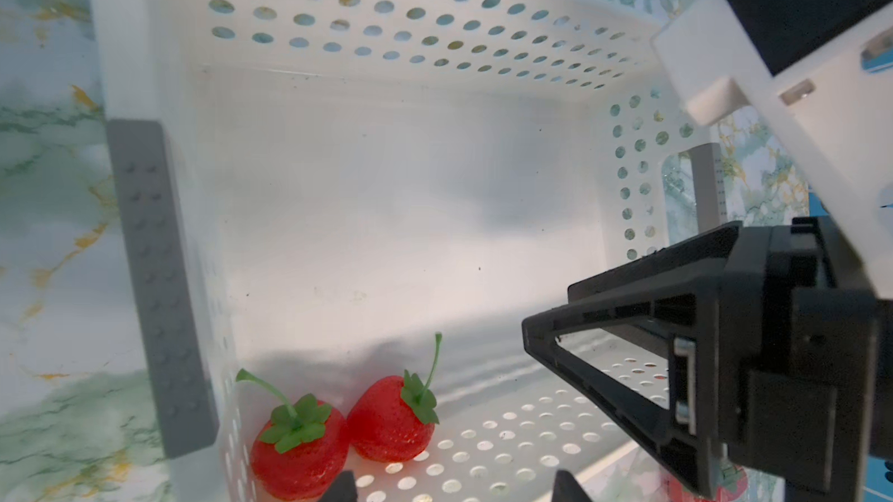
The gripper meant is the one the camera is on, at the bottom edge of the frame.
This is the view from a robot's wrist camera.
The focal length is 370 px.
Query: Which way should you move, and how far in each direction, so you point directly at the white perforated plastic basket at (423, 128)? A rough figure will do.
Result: 1cm left; 6cm up
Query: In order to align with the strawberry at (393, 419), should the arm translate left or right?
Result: left
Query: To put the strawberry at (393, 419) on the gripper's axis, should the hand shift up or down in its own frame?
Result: down
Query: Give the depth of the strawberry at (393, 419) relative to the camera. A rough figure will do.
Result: 19cm
